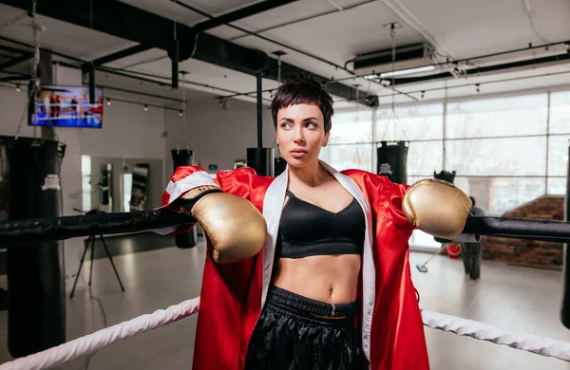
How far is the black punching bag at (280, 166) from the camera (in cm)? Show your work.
Endpoints: (278, 156), (278, 175)
Physical span ≈ 27.9 cm
Span in the image = 175 - 156 = 19 px
Focal length ≈ 390 px
Depth = focal length * physical span / span in the image = 390 * 27.9 / 19 = 572.7 cm
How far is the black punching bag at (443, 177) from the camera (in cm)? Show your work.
Endpoints: (433, 171), (455, 177)
Physical span ≈ 32.5 cm
Span in the image = sqrt((455 - 433)^2 + (177 - 171)^2) = 23 px
Depth = focal length * physical span / span in the image = 390 * 32.5 / 23 = 551.1 cm
